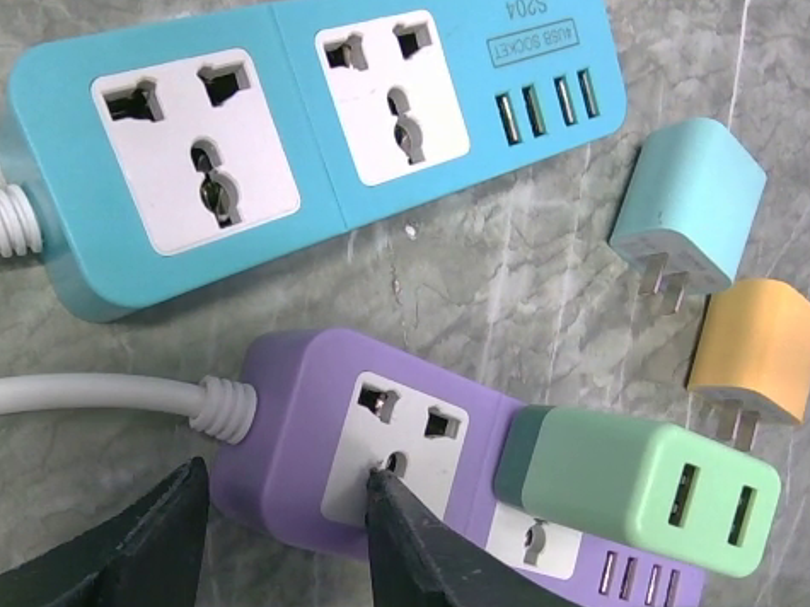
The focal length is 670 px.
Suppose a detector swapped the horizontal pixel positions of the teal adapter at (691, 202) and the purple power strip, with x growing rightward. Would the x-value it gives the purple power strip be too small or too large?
Too large
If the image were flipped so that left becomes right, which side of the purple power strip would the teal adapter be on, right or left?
Left
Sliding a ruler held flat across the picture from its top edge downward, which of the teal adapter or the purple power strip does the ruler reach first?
The teal adapter
